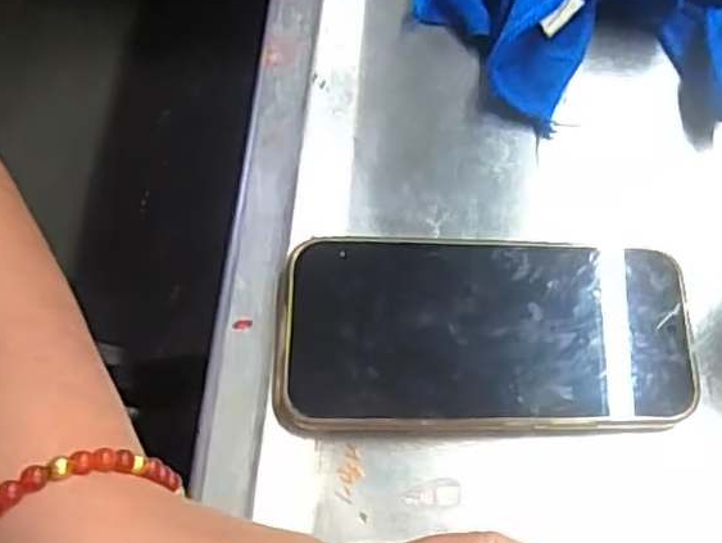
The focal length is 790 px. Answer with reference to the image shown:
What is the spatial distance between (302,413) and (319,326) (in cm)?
3.5

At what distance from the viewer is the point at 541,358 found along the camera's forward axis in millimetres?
296

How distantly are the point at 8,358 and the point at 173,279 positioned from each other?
858 mm

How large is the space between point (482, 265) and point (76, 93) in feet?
3.546

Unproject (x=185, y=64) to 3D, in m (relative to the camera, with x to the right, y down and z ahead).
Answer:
(-0.250, -0.305, 1.273)

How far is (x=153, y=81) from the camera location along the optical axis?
127.1 cm

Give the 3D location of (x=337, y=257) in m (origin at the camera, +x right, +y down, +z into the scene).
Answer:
(-0.007, -0.005, 0.321)

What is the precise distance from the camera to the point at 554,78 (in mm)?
363

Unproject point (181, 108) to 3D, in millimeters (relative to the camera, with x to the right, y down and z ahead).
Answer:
(-259, -243, 1286)

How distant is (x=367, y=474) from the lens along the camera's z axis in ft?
0.962

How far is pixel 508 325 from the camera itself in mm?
303

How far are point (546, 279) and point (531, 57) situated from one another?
10.9 centimetres

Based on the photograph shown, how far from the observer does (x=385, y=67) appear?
0.379m

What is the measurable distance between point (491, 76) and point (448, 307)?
11.1cm

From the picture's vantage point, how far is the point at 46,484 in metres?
0.211

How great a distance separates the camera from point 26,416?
0.225 metres

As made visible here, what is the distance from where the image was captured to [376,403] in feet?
0.946
